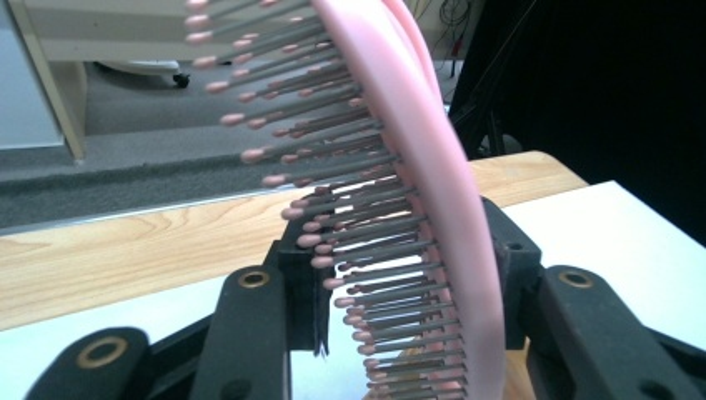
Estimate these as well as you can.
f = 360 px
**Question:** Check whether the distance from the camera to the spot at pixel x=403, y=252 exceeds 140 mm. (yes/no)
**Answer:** no

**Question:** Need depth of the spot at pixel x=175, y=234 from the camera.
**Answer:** ~294 mm

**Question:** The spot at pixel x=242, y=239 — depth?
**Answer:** ~302 mm

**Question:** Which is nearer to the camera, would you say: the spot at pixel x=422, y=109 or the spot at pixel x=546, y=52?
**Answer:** the spot at pixel x=422, y=109

